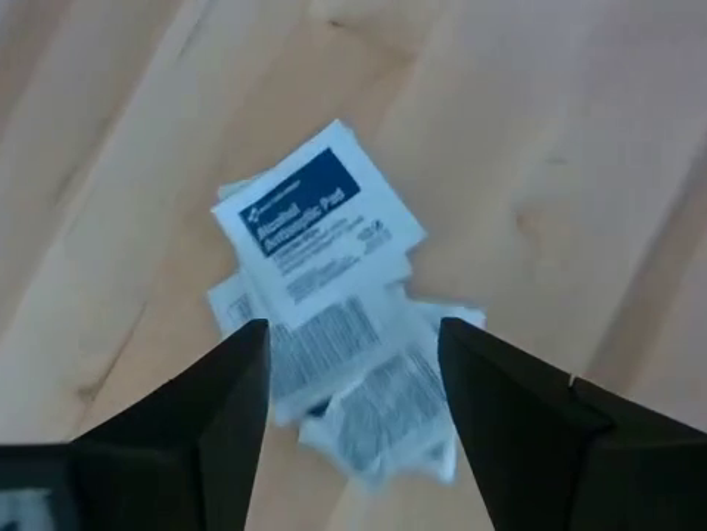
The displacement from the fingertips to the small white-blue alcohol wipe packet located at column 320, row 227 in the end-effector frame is 10 mm to the left, 13 mm up and 51 mm forward.
